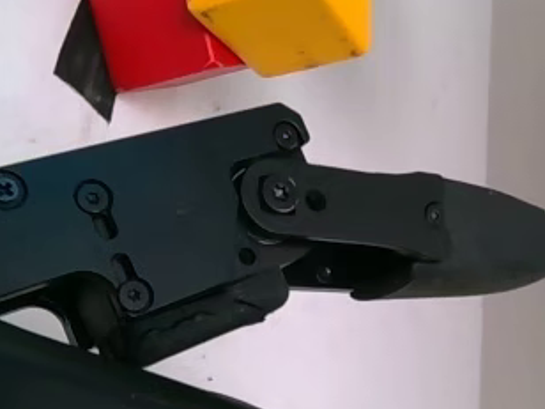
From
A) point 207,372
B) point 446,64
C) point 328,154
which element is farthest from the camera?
point 446,64

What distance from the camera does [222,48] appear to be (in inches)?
10.40

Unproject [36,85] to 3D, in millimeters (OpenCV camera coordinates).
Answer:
(-80, -40, 251)

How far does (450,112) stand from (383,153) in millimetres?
248

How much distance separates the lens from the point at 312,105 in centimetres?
44.6

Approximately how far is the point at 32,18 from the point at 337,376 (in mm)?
270

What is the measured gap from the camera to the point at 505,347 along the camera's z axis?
2.601ft

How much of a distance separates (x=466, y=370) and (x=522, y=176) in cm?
37.2

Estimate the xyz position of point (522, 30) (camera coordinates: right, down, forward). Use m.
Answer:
(0.396, -0.273, 1.102)

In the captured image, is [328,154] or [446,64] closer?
[328,154]

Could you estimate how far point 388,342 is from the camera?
50.5 centimetres

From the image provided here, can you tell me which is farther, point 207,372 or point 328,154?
point 328,154

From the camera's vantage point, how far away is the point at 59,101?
25.9cm

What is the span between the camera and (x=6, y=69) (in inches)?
9.48

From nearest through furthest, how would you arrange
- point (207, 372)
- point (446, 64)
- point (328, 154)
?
1. point (207, 372)
2. point (328, 154)
3. point (446, 64)

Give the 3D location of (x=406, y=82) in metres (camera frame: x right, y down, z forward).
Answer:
(0.122, -0.110, 0.637)

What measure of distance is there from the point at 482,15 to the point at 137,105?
0.828 metres

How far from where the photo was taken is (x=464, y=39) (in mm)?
878

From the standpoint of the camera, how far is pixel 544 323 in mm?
795

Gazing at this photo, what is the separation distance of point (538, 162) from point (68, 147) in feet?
2.702

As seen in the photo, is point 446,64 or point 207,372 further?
point 446,64

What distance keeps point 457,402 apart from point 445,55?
15.07 inches

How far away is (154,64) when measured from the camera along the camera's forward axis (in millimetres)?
271
